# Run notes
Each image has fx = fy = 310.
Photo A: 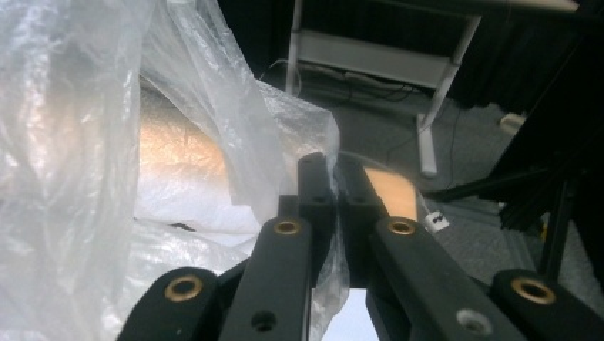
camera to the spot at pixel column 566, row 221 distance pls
95 cm

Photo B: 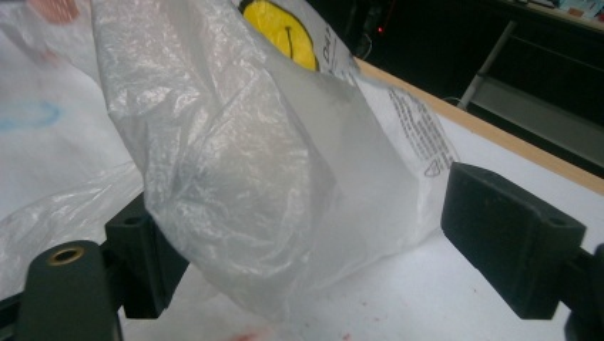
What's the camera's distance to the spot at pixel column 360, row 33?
183 cm

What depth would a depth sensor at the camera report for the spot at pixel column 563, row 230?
7 cm

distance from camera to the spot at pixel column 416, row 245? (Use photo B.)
24 cm

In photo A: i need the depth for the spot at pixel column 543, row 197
103 cm

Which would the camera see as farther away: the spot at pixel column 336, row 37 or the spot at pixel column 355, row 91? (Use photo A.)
the spot at pixel column 355, row 91

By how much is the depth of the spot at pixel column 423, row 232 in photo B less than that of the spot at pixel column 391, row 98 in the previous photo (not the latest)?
154 cm

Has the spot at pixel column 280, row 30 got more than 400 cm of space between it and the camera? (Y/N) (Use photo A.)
N

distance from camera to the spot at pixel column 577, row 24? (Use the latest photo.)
81 cm

